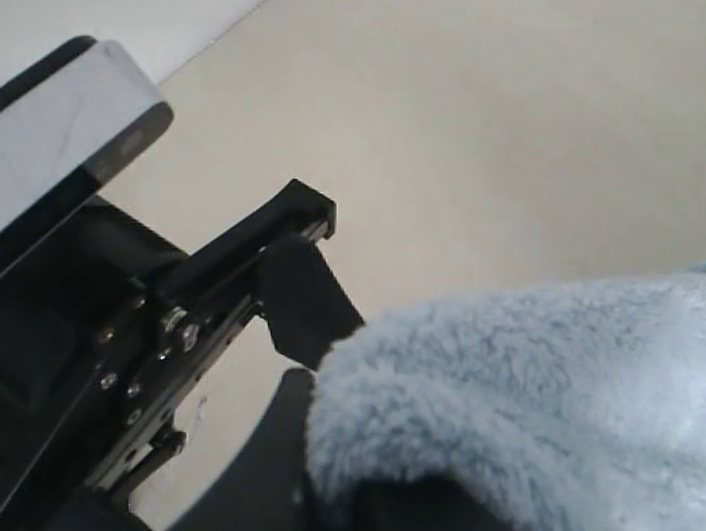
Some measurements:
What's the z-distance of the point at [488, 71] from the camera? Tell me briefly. The camera is 56.9cm from the point at [488, 71].
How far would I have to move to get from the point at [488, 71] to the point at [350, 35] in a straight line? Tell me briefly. About 19.5cm.
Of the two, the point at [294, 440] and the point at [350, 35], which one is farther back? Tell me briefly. The point at [350, 35] is the more distant one.
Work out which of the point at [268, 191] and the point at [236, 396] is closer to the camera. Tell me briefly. The point at [236, 396] is in front.
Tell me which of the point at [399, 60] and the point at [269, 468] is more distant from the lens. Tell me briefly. The point at [399, 60], by depth.
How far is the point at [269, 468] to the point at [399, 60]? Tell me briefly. I'd say 59.8cm.
